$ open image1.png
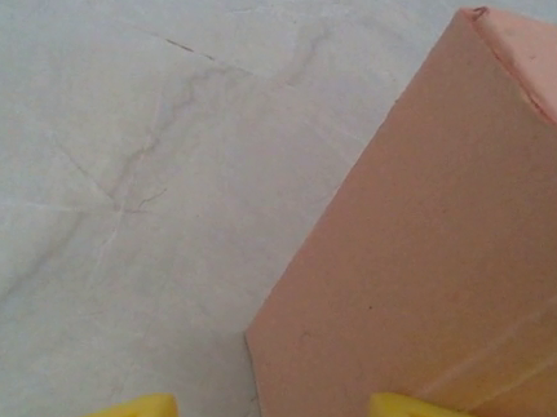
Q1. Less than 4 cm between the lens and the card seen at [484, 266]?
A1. nope

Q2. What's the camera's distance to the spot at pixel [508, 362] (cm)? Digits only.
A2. 6.9

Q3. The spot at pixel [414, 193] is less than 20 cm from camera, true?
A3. yep

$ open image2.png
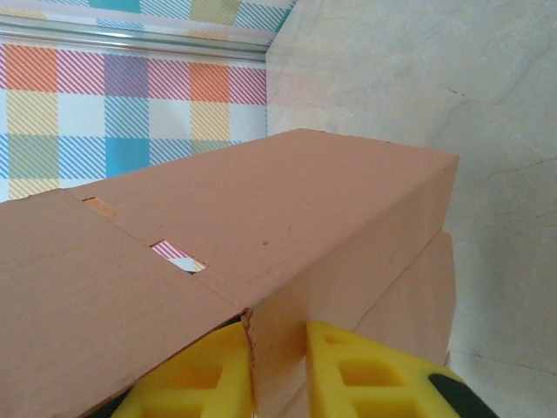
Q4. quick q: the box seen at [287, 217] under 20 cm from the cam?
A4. yep

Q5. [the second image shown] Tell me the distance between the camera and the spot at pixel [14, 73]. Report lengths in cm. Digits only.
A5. 65.8

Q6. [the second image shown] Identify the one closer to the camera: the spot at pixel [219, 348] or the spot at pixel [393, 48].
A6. spot at pixel [219, 348]

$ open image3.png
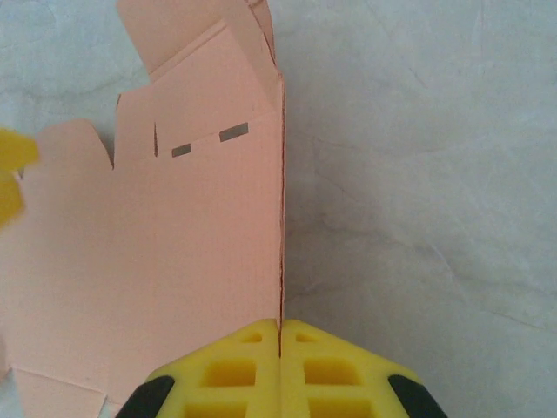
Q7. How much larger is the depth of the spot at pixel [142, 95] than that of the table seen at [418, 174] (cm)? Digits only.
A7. 5.6

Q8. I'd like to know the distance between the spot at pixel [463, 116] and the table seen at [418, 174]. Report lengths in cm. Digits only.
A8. 3.1

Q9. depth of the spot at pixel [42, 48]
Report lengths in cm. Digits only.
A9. 29.2

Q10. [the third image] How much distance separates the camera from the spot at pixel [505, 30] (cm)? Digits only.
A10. 14.7

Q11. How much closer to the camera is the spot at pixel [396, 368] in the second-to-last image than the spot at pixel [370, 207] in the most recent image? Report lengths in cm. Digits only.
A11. 9.4

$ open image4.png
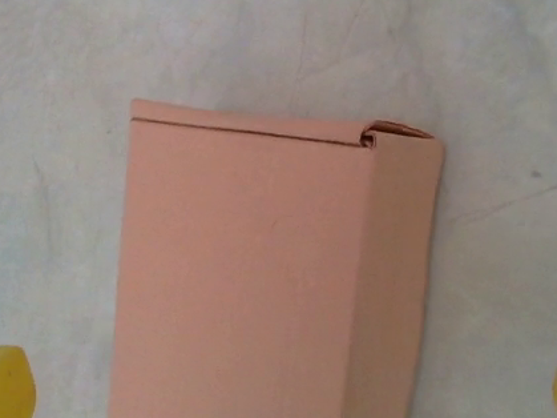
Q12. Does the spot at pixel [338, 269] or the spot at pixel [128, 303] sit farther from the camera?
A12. spot at pixel [128, 303]

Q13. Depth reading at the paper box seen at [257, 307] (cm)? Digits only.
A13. 15.1

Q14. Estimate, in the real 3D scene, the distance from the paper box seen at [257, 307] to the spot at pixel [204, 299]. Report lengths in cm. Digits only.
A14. 2.2

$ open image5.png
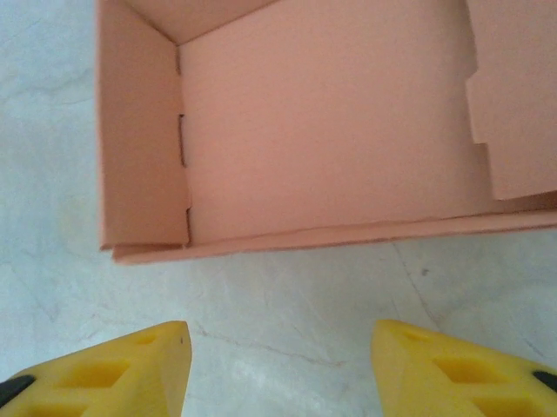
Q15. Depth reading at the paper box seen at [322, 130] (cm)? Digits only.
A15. 12.9

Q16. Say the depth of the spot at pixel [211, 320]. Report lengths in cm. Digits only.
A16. 14.7

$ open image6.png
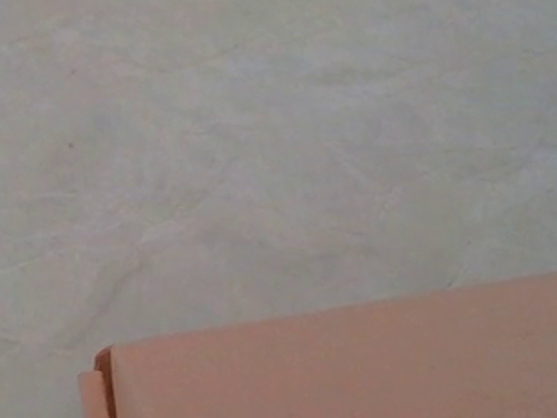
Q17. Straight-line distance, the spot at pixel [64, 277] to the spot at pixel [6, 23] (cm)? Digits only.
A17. 14.5

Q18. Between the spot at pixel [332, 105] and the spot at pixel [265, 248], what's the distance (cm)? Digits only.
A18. 8.2

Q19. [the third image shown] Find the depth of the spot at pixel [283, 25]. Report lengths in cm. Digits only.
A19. 19.4

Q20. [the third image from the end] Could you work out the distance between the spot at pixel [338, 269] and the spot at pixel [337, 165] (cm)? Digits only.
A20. 2.6

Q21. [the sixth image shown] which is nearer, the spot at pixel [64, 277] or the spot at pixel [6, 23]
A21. spot at pixel [64, 277]

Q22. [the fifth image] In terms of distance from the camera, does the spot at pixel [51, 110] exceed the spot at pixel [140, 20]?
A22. yep

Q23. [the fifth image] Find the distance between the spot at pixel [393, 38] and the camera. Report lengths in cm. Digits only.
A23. 11.9

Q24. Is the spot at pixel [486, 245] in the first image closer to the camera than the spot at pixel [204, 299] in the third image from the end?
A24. yep

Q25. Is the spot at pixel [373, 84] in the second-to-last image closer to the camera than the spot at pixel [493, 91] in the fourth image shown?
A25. yep

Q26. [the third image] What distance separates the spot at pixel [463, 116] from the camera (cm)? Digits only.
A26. 14.9

